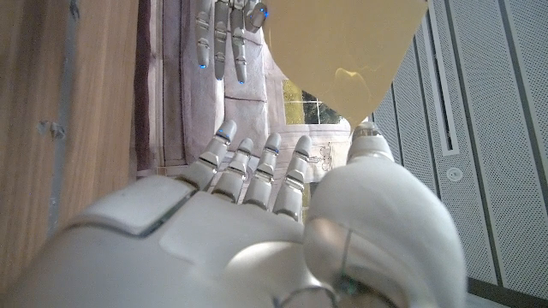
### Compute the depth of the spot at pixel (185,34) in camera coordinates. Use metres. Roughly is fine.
Depth: 0.55 metres.

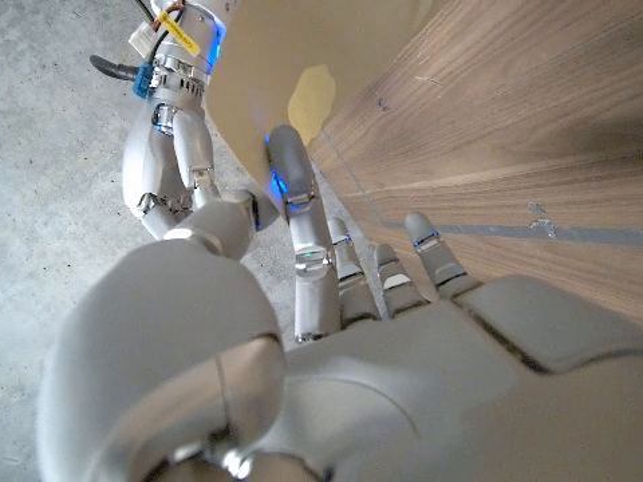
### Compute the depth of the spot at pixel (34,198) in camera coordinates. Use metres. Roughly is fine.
Depth: 0.75 metres.

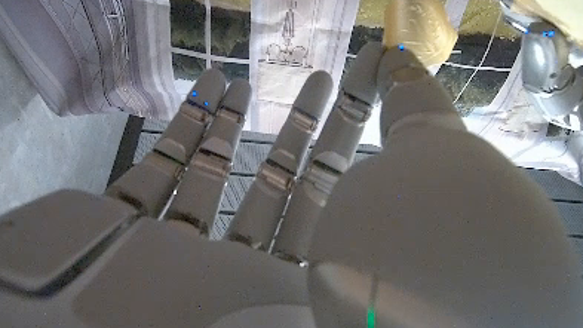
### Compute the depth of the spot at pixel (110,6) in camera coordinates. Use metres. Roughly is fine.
Depth: 0.65 metres.

